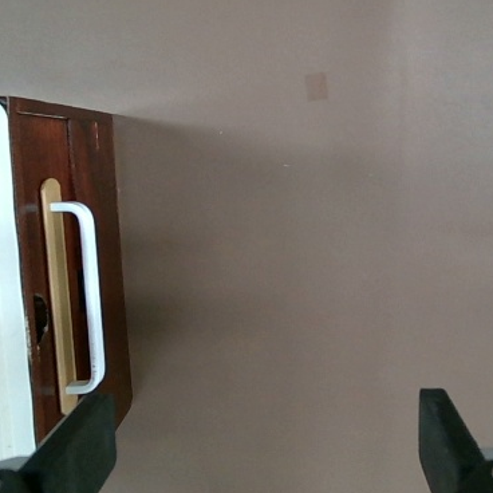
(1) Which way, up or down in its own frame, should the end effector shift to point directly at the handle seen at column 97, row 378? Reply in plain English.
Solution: For pointing at the handle seen at column 97, row 378, the required vertical shift in the gripper's frame is down.
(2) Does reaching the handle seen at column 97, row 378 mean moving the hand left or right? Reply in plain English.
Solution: Measured against the claw, the handle seen at column 97, row 378 lies left.
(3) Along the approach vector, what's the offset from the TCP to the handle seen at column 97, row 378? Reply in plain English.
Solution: For the fingertips to be even with the handle seen at column 97, row 378, the arm must advance 27.6 cm.
